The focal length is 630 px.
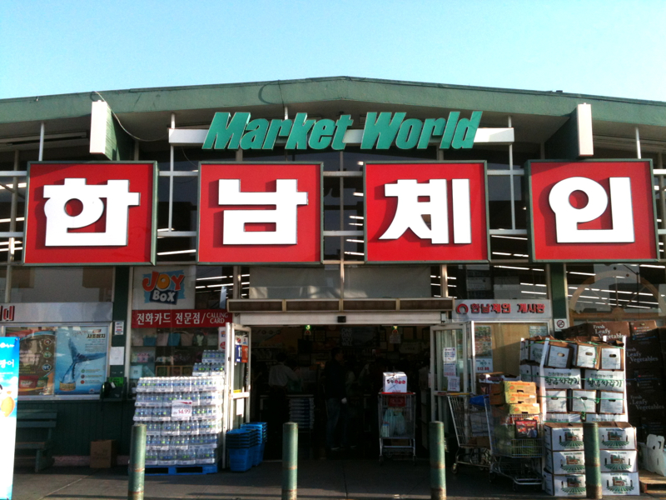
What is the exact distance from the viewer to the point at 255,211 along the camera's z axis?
11.1 meters

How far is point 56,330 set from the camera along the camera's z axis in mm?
11883

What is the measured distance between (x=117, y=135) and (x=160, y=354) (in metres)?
4.20

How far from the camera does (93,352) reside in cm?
1180

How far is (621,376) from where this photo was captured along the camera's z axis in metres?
9.48

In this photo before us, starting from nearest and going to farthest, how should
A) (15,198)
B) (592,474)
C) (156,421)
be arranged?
(592,474) < (156,421) < (15,198)

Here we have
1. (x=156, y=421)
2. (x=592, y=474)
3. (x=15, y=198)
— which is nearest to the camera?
(x=592, y=474)

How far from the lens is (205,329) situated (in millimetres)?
11922

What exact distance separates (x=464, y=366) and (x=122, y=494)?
5779 mm

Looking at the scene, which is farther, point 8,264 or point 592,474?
point 8,264

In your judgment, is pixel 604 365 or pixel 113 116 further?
pixel 113 116

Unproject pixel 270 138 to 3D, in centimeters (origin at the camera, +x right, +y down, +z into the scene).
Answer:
(-113, -203, 1155)

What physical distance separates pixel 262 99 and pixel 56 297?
5416mm

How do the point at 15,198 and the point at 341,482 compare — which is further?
the point at 15,198

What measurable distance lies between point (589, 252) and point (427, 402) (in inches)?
170

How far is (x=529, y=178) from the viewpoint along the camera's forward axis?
1115 cm

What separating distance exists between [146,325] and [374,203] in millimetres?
4812

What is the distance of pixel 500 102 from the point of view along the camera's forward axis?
1178 cm

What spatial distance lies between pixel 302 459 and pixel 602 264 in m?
6.83

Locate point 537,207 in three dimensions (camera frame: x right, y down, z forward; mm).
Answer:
(3585, -737, 11094)

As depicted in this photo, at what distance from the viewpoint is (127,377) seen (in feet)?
38.4

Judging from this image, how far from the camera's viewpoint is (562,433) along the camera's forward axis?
344 inches

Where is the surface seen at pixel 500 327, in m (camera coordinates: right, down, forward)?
(3.16, 1.45, 11.93)
